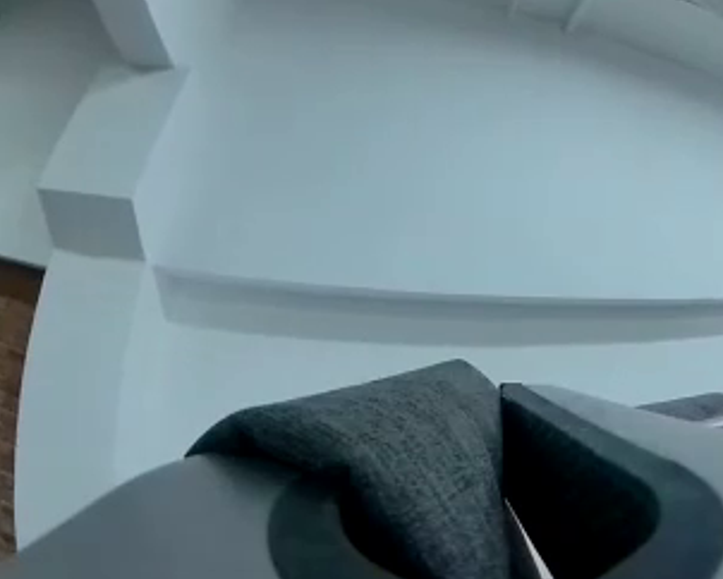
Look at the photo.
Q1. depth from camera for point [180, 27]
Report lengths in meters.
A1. 1.2m.

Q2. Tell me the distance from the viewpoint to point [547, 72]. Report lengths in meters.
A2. 1.4m.

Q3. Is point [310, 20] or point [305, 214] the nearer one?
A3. Point [305, 214].

